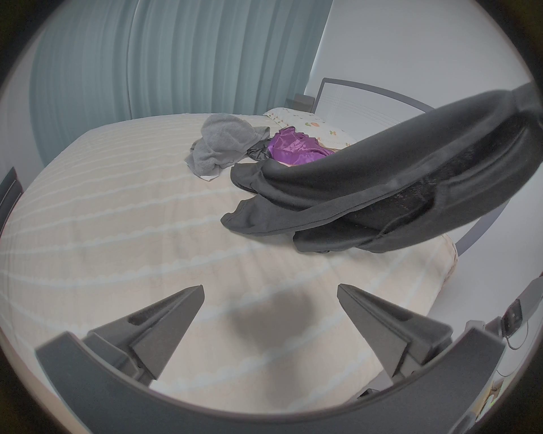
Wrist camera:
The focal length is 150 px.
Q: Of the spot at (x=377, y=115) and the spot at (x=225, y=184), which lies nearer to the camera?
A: The spot at (x=225, y=184).
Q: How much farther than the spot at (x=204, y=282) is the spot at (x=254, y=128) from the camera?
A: 265 millimetres.
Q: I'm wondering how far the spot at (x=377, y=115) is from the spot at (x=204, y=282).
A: 1087 millimetres.
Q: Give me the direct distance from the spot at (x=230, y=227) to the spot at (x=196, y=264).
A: 84 millimetres.
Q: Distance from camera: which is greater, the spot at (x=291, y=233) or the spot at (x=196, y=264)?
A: The spot at (x=291, y=233).
